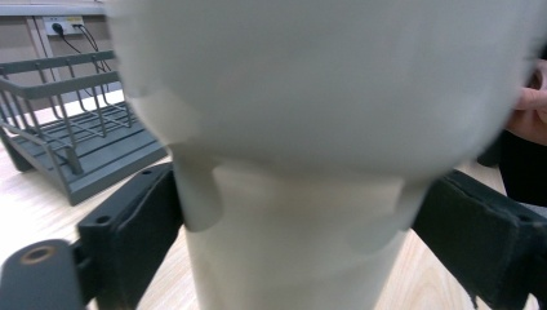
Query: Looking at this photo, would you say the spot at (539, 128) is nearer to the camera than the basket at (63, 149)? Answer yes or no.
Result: No
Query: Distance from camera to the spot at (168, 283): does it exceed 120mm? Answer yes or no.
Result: Yes
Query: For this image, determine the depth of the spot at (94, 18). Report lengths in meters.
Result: 1.505
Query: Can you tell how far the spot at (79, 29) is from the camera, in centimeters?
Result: 145.6
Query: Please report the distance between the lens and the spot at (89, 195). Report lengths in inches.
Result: 9.9
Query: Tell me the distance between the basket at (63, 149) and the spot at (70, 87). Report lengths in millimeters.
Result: 59
